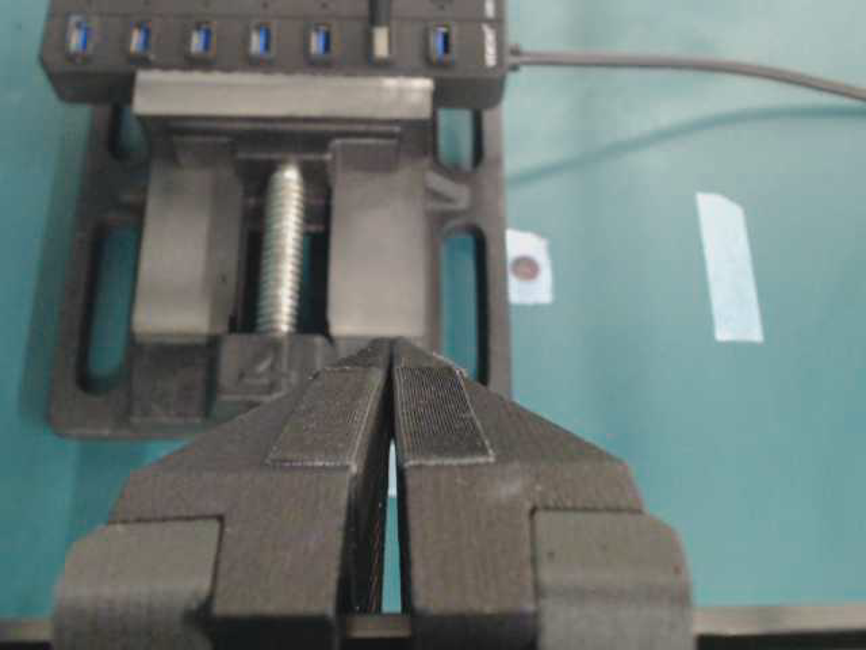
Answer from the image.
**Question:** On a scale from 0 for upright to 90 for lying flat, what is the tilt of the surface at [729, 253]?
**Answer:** 90°

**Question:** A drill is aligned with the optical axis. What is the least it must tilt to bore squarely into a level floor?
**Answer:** 21°

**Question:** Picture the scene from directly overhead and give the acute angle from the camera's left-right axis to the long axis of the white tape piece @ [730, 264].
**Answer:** 89°

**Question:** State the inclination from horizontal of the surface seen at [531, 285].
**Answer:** 1°

